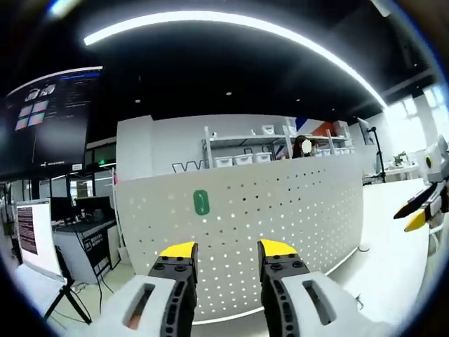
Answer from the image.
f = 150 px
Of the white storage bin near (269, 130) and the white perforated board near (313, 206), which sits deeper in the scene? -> the white storage bin
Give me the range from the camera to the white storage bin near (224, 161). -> approx. 225.0 cm
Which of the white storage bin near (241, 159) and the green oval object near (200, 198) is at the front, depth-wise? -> the green oval object
